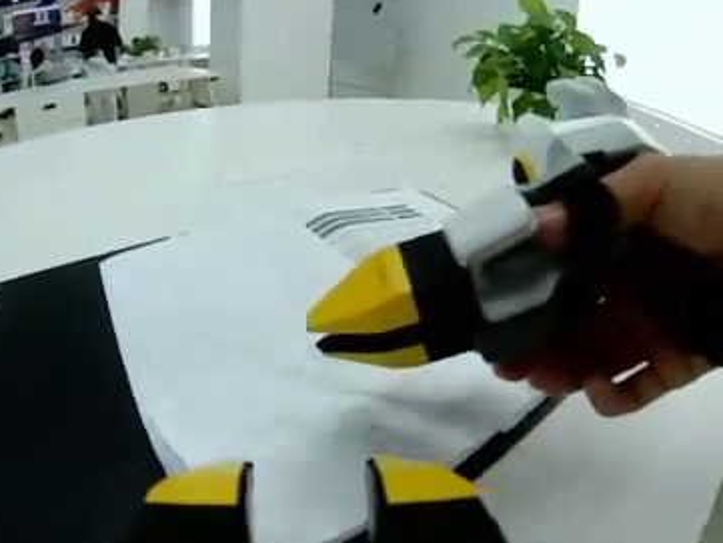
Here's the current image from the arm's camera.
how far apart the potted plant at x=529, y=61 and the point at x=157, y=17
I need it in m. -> 6.886 meters
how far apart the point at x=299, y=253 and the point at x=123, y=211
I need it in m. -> 0.229 meters
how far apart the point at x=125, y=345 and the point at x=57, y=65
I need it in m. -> 3.987 meters
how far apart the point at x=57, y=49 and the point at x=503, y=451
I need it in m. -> 5.002 meters
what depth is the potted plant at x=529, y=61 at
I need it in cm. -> 80.3 centimeters
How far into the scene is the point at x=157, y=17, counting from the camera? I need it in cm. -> 535.4 centimeters
